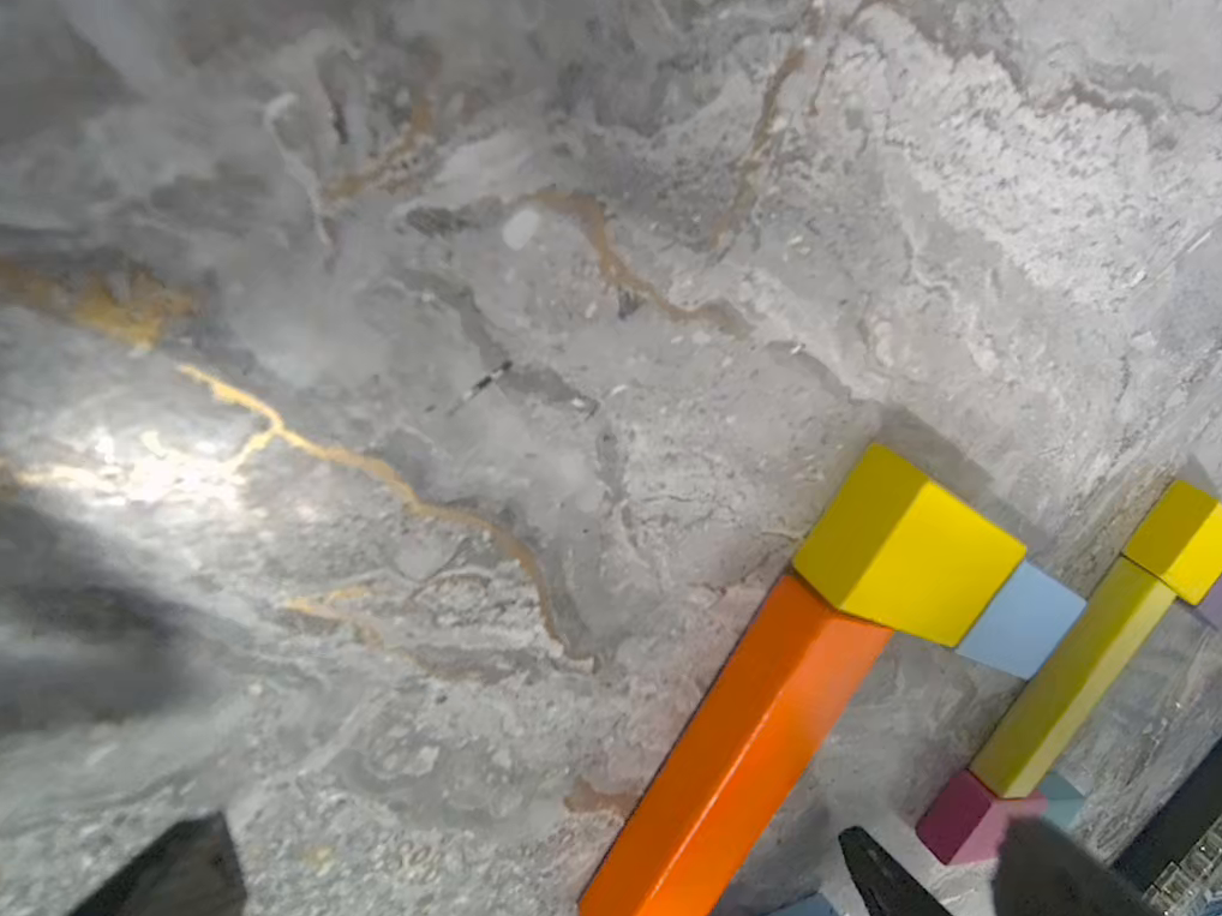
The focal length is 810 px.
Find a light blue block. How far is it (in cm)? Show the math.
Location: (1029, 618)
Endpoints: (993, 666), (1054, 580)
Size in pixels = √((1054 − 993)² + (666 − 580)²) = 105 px
Real size ≈ 2.7 cm
Depth = focal length × real size / size in pixels = 810 × 2.7 / 105 = 20.8 cm
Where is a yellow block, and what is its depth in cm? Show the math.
Location: (909, 563)
Endpoints: (863, 617), (951, 494)
Size in pixels = √((951 − 863)² + (617 − 494)²) = 151 px
Real size ≈ 2.9 cm
Depth = focal length × real size / size in pixels = 810 × 2.9 / 151 = 15.6 cm
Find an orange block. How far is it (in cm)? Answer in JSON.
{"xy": [796, 669], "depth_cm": 16.2}
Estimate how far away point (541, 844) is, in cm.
16.7
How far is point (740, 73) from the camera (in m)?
0.107
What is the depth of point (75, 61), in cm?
7.1
